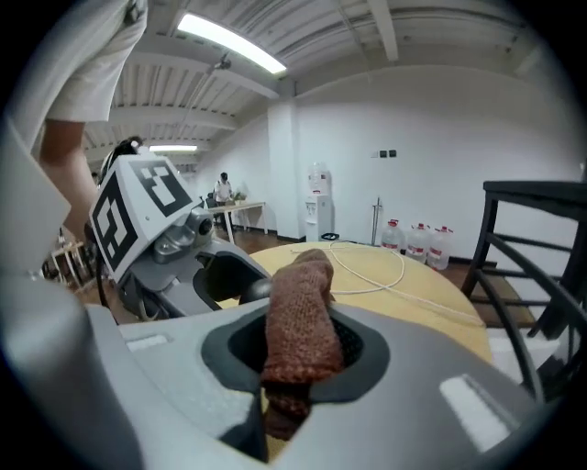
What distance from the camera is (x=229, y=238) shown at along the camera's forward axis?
8.241ft

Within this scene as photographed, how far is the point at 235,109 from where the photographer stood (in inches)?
91.15

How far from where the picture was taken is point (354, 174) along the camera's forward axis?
5.517 feet

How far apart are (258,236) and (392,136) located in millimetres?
2829

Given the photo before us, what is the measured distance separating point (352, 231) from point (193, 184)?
5.730 metres

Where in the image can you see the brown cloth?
(302, 318)

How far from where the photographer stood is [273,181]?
228.4cm

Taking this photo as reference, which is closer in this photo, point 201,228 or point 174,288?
point 174,288

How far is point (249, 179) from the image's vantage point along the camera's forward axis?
2.902 metres

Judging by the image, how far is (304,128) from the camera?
185.1 cm

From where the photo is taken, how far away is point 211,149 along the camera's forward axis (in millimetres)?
3598

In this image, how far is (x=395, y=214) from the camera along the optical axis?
1498 mm

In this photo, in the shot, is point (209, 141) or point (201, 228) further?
point (209, 141)

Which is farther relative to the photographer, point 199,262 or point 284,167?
point 284,167

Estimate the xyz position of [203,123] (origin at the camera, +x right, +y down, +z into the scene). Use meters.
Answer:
(-1.965, -2.286, 2.162)

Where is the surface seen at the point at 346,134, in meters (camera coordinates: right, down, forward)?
(0.656, -1.288, 1.565)

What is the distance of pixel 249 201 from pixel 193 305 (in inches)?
128.93

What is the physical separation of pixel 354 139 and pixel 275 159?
4.099 feet
